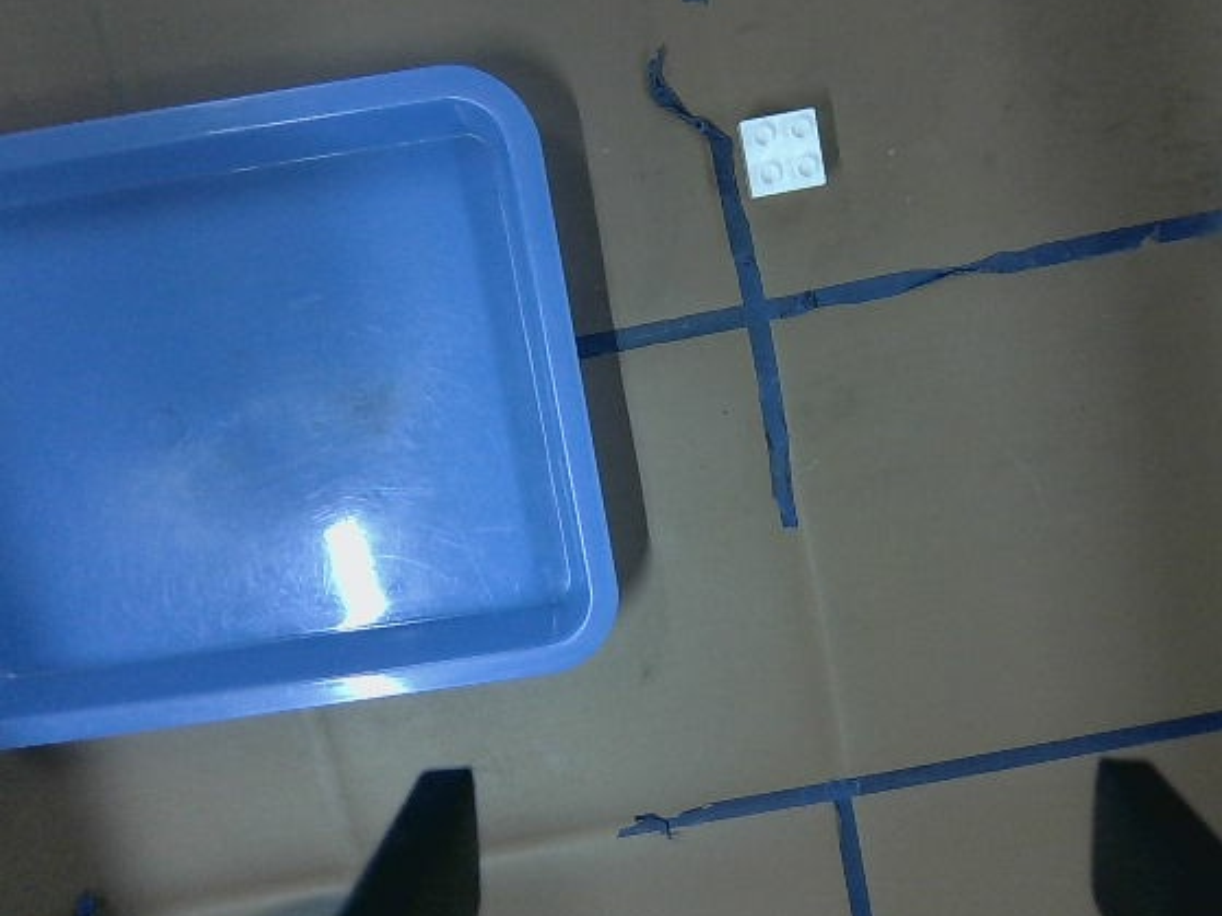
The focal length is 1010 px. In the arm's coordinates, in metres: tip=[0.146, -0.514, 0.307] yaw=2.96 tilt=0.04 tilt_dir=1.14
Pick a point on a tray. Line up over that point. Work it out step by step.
Tray: pixel (298, 473)
Where the gripper would land: (739, 454)
Gap right in the picture ≈ -0.205 m
Gap up in the picture ≈ -0.006 m
Picture right, in the arm's axes = (cos(yaw), sin(yaw)) = (cos(2.96), sin(2.96)) = (-0.984, 0.181)
Picture up, in the arm's axes = (-sin(yaw), cos(yaw)) = (-0.181, -0.984)
Move = gap right * picture right + gap up * picture up = -0.205 * (-0.984, 0.181) + (-0.006) * (-0.181, -0.984) = (0.203, -0.031) m
New position = tip + move = (0.146, -0.514) + (0.203, -0.031) = (0.349, -0.545) m
Distance to move = sqrt(0.203^2 + (-0.031)^2) = 0.205 m
Lined up before moving (within 0.02 m)? 0.205 >= 0.02, so no
